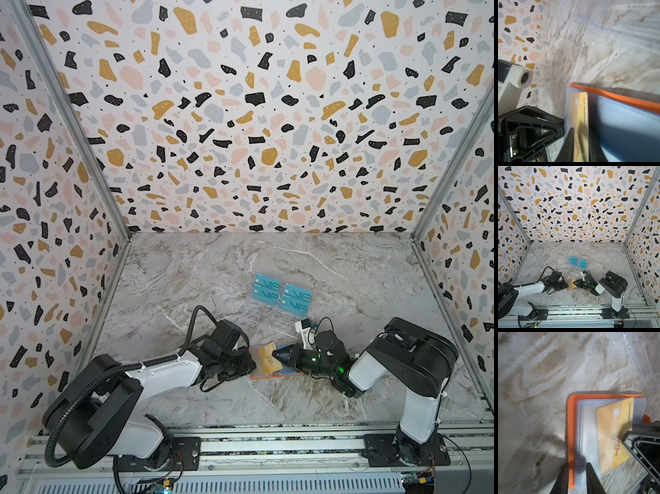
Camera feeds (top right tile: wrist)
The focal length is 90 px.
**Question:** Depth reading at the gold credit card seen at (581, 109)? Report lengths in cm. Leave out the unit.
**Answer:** 9.4

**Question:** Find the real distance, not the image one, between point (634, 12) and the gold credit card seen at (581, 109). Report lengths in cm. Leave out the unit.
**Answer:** 9.0

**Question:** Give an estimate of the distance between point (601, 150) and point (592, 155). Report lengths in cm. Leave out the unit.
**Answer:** 0.7

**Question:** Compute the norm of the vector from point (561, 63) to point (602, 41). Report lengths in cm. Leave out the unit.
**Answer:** 12.8

